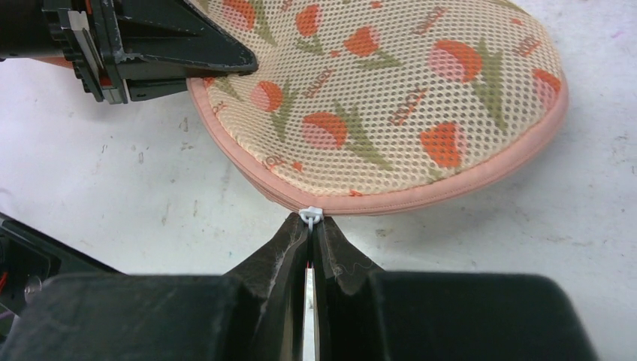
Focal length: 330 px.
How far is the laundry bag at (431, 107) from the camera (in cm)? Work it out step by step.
Physical span ≈ 18.2 cm
Edges: (196, 107), (566, 107)
Span in the image = 566 - 196 = 370 px
Depth = focal length × physical span / span in the image = 330 × 18.2 / 370 = 16.2 cm
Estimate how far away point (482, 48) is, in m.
0.150
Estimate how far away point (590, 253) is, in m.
0.165
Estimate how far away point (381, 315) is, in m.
0.034
